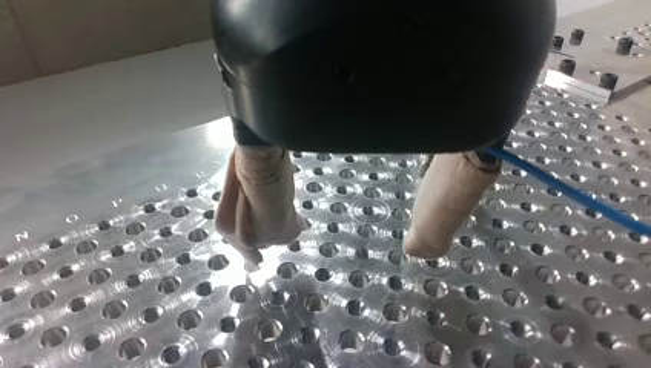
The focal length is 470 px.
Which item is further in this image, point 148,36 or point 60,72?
point 148,36

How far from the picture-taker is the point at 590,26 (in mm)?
420

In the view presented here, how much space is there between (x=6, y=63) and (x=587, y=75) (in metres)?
2.399

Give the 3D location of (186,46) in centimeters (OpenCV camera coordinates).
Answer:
(-74.3, -78.2, 240.9)

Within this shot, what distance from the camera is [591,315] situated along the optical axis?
6.50 inches

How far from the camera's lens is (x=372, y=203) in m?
0.218

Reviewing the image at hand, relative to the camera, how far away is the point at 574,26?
42.1 centimetres

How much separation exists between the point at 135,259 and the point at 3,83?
93.03 inches

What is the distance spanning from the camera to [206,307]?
168 millimetres

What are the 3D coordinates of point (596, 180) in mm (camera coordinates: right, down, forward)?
(131, -9, 232)

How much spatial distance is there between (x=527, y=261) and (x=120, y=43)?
8.120 feet

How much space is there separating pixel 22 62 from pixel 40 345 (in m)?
2.387

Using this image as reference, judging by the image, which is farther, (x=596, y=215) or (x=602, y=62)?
(x=602, y=62)

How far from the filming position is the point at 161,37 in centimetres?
236.2

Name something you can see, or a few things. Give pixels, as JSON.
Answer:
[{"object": "blue cable", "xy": [570, 190]}]

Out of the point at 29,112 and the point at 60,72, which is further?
the point at 60,72

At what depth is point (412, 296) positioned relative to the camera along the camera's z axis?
0.172 metres

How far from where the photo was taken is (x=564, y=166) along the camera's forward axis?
24.2 cm
